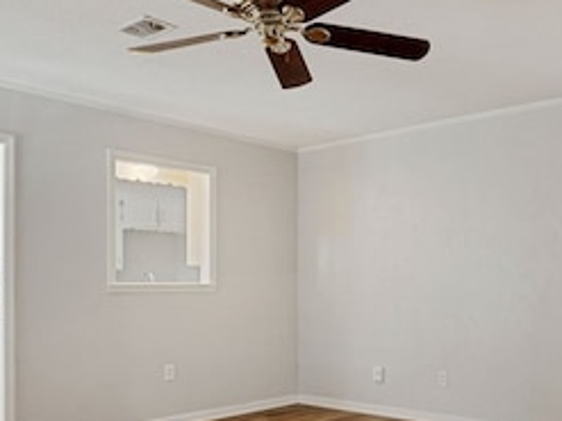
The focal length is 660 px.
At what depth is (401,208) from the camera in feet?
19.0

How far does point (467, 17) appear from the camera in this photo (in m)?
3.37

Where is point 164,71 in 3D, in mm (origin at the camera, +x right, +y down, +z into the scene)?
(-698, -865, 4546)

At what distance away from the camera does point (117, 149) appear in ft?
18.0

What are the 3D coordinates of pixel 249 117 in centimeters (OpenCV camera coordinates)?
(-21, -74, 561)

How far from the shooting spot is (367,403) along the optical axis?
584 cm

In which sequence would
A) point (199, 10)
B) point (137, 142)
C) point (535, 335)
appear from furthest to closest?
1. point (137, 142)
2. point (535, 335)
3. point (199, 10)

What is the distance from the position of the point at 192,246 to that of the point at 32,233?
5.64ft

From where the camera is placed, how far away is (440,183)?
5.50 m

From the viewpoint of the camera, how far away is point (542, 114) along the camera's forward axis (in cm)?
483

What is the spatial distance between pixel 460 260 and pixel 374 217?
1.02m

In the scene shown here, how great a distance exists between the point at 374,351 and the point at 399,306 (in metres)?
0.51

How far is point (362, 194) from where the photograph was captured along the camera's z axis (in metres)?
6.14

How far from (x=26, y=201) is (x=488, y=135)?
3.45 m

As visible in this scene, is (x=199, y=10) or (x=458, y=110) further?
(x=458, y=110)

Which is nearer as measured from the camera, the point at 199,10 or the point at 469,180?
the point at 199,10

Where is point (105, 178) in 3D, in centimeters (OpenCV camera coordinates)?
(-128, -21, 538)

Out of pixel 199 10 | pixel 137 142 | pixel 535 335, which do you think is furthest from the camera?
pixel 137 142

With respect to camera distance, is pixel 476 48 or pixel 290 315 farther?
pixel 290 315

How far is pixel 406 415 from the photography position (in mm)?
5493

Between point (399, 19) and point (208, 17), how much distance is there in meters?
0.98

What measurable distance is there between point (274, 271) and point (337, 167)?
119 centimetres

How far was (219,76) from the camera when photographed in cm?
455
